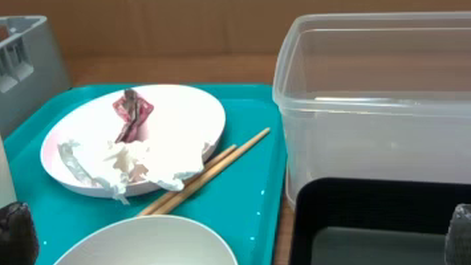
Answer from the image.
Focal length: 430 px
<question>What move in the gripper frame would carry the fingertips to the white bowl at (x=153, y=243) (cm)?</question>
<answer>The gripper should go 5.9 cm to the left, 15.5 cm down and 14.2 cm forward.</answer>
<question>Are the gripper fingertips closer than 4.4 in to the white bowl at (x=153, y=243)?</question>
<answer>no</answer>
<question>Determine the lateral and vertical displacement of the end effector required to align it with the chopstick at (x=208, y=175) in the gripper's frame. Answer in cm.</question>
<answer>The sideways and vertical offset from the gripper's axis to the chopstick at (x=208, y=175) is 2.9 cm to the left and 18.0 cm down.</answer>
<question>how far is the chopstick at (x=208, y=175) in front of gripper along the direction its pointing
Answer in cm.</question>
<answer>About 24.5 cm.</answer>
